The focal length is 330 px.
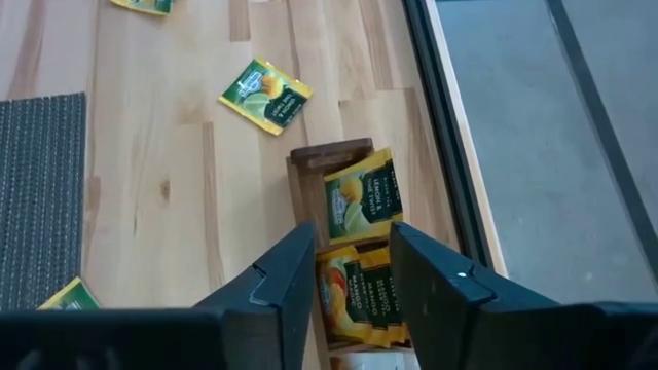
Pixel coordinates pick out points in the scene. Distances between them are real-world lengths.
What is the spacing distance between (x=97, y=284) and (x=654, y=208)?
1770mm

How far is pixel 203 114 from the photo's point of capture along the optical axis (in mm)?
345

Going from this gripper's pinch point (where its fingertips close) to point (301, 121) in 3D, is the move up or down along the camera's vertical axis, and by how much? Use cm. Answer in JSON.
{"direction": "up", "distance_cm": 8.4}

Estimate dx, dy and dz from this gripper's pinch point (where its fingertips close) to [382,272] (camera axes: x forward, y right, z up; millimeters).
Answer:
(133, 30, -45)

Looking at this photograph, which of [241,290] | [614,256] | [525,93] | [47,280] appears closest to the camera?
[241,290]

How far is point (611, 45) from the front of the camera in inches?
58.14

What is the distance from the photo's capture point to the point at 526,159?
4.234ft

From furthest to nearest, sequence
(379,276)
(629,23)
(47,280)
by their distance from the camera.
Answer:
(629,23) → (47,280) → (379,276)

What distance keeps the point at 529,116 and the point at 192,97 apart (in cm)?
139.6

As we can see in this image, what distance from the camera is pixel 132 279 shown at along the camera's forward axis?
296 millimetres

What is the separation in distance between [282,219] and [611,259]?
142.6cm

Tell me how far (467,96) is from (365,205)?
1251 mm

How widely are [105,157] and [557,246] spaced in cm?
140.1

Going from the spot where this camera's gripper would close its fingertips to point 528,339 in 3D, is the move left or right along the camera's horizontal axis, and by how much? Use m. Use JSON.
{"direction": "right", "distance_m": 0.018}

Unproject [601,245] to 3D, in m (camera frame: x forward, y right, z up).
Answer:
(1.225, 1.017, -0.226)

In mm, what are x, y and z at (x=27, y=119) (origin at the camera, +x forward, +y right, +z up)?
(328, -298, 64)

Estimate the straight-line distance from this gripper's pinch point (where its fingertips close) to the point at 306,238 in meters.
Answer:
0.025

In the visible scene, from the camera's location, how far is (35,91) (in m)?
0.338

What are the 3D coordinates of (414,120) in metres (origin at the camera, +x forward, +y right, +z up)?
(0.361, 0.094, 0.068)

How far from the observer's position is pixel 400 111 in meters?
0.363

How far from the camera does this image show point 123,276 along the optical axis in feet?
0.972

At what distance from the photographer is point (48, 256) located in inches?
11.63

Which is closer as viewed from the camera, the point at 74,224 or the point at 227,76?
the point at 74,224

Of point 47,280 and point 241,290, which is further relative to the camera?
point 47,280

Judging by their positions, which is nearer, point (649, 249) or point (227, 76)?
point (227, 76)

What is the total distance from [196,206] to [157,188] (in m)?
0.042

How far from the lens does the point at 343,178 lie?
30.2 cm
